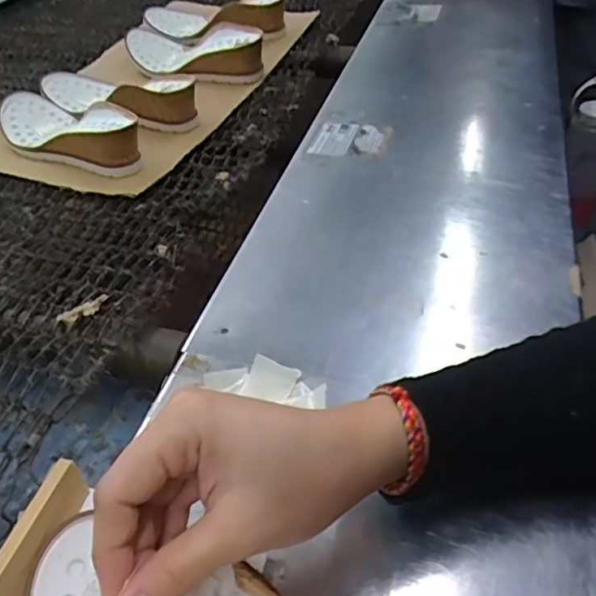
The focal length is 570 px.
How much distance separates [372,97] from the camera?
68.9cm

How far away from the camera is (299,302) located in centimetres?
42.0

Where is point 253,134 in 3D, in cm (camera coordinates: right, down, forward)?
(-5.6, -20.4, 70.9)

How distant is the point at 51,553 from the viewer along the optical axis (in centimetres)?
24.1

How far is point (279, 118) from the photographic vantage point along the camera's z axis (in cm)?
74.4

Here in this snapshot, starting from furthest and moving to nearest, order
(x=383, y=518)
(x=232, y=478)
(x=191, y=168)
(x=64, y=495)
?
(x=191, y=168) → (x=383, y=518) → (x=64, y=495) → (x=232, y=478)

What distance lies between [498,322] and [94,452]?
319 mm

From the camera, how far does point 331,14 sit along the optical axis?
97.1 centimetres

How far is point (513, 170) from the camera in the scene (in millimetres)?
546

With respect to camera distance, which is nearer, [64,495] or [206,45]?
[64,495]

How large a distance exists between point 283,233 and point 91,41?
0.694 meters

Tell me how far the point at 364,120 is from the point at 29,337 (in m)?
0.418

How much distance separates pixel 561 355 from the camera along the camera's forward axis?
29.3 cm

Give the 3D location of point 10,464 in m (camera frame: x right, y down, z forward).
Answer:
(-0.185, 0.107, 0.354)

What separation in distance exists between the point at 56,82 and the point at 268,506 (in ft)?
2.413

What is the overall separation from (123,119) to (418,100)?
1.116 ft

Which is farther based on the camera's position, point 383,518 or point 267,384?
point 267,384

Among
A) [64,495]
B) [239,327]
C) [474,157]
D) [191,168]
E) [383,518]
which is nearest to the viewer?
[64,495]

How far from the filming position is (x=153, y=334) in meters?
0.439

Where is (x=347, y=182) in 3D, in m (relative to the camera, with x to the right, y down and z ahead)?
(0.047, -0.111, 0.551)

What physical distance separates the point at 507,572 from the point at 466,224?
11.15 inches

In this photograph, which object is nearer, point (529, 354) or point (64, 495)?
point (64, 495)

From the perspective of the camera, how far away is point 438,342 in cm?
38.9
